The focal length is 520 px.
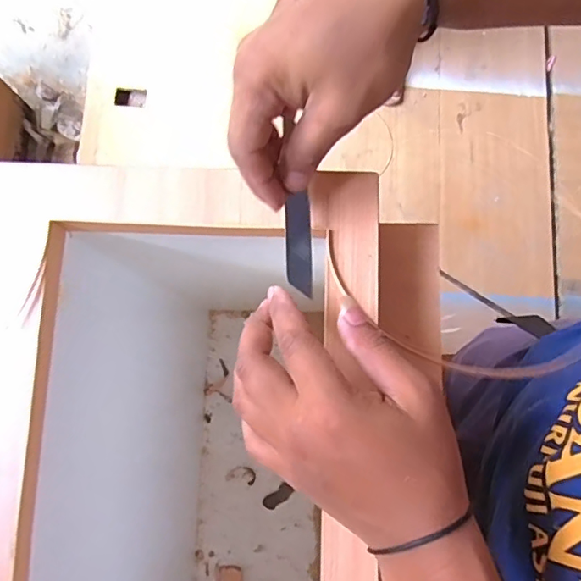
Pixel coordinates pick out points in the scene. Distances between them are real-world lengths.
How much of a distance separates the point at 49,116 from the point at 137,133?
270 millimetres

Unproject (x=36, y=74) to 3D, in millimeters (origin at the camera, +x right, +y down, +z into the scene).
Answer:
(-849, -726, 1747)

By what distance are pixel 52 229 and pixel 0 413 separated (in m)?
0.110

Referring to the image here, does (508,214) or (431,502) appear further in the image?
(508,214)

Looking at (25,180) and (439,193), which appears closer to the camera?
(25,180)

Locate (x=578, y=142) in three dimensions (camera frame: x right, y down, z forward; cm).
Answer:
(90.6, -46.6, 158.0)

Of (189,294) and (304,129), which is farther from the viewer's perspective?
(189,294)

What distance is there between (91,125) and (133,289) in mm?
1091

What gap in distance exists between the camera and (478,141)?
1583 mm

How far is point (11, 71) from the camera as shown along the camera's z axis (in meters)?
1.754

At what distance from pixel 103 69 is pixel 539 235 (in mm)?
1467

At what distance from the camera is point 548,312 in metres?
1.524

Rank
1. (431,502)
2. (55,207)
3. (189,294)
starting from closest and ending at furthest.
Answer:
(431,502), (55,207), (189,294)

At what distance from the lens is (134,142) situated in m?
1.707

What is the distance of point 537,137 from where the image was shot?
1581mm

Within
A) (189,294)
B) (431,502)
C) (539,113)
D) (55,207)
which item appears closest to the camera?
(431,502)

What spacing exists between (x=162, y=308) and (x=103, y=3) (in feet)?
4.455

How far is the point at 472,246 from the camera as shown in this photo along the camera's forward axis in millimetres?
1616

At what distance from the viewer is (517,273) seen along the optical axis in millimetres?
1596

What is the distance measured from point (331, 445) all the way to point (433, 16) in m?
0.202

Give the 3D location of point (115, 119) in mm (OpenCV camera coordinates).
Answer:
(-561, -549, 1671)

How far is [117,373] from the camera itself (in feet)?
2.615

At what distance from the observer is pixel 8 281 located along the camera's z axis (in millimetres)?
314
